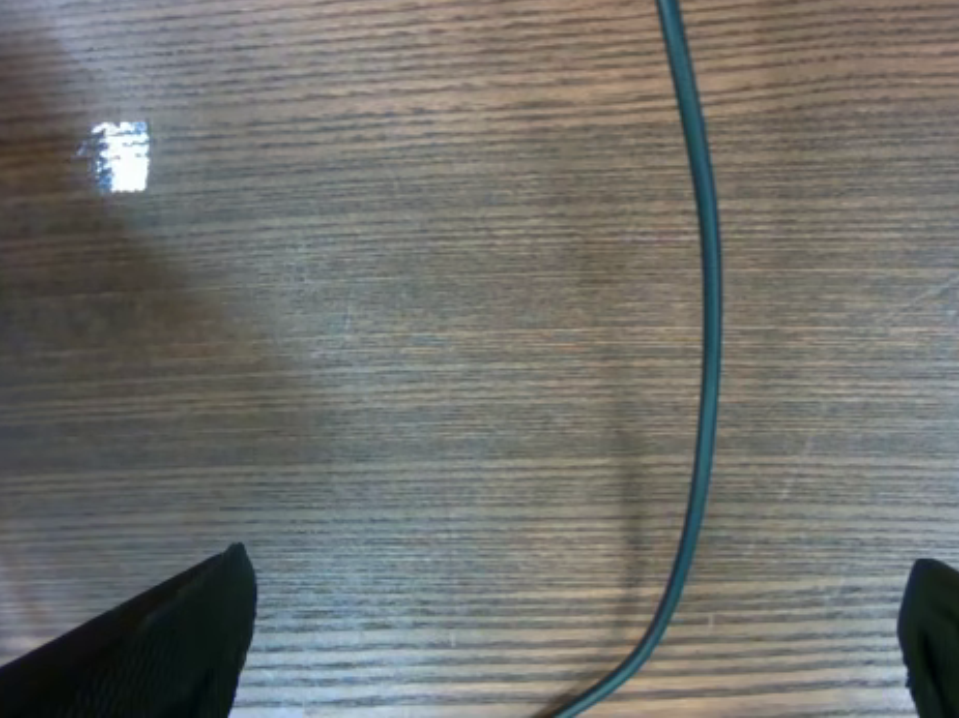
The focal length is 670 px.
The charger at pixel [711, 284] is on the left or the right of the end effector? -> Right.
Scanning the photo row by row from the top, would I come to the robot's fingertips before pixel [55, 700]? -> Yes.
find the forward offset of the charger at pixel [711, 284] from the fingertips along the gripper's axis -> 8.5 cm.
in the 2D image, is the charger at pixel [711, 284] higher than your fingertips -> Yes.
